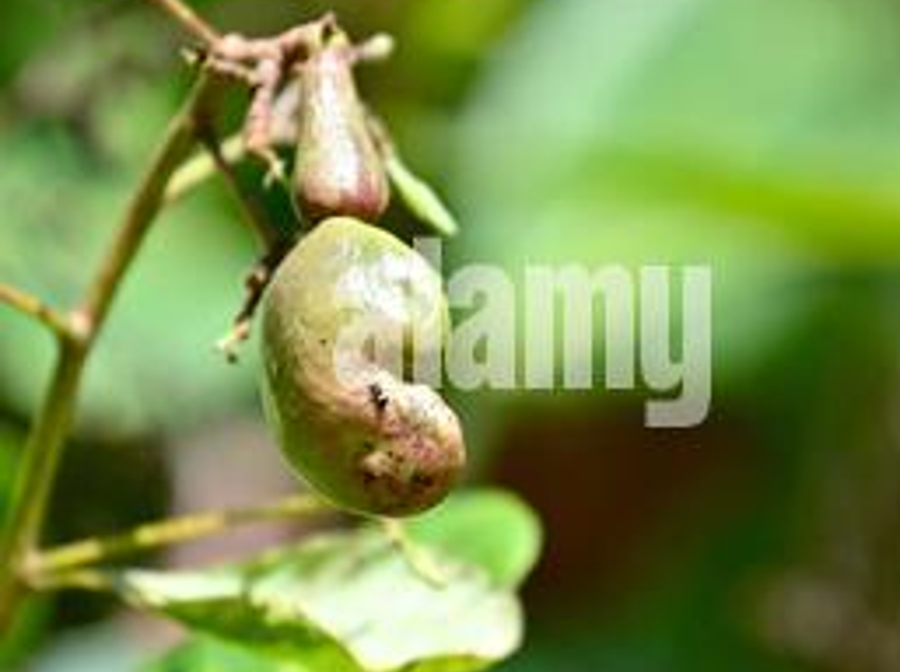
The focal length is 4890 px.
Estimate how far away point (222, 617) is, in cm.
61.1
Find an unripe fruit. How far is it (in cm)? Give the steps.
Location: (358, 369)
Opposite edges: (330, 218), (386, 512)
Span in pixels = √((386 - 330)² + (512 - 218)²) = 299 px
Real span ≈ 3.4 cm
Distance from the camera = focal length × real span / span in pixels = 4890 × 3.4 / 299 = 55.6 cm
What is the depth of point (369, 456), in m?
0.548
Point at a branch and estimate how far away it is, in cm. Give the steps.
Location: (162, 537)
Opposite edges: (22, 572), (320, 498)
Span in pixels = √((320 - 22)² + (572 - 498)²) = 307 px
Real span ≈ 3.9 cm
Distance from the camera = focal length × real span / span in pixels = 4890 × 3.9 / 307 = 62.1 cm
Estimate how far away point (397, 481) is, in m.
0.548
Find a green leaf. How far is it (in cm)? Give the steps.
Location: (365, 593)
Opposite edges: (85, 579), (527, 568)
Span in pixels = √((527 - 85)² + (579 - 568)²) = 442 px
Real span ≈ 5.5 cm
Distance from the camera = focal length × real span / span in pixels = 4890 × 5.5 / 442 = 60.8 cm
